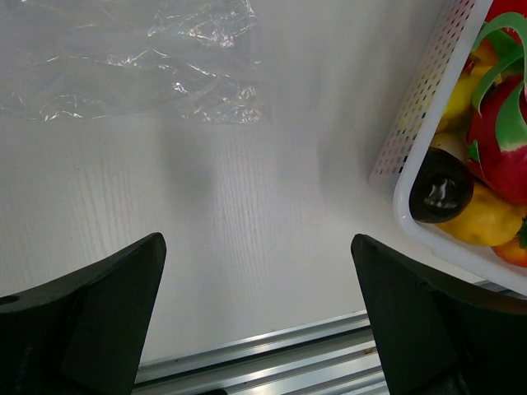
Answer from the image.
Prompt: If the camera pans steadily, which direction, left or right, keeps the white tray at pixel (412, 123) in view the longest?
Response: right

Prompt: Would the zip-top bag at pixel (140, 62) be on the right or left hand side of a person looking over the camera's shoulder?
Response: left

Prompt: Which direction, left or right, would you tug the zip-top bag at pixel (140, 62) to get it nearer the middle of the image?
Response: right

